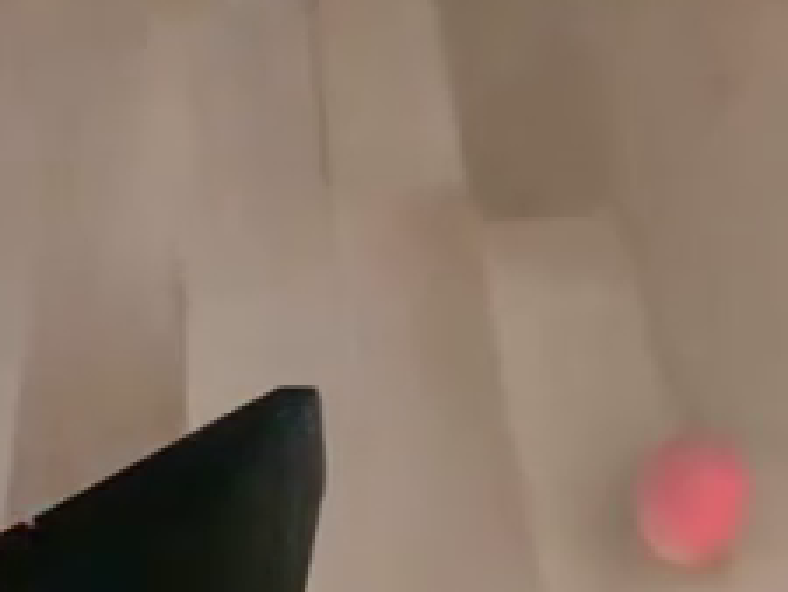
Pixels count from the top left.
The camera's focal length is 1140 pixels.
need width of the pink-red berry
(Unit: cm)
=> roughly 2.9 centimeters
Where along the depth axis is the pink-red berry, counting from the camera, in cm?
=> Around 29.6 centimeters.
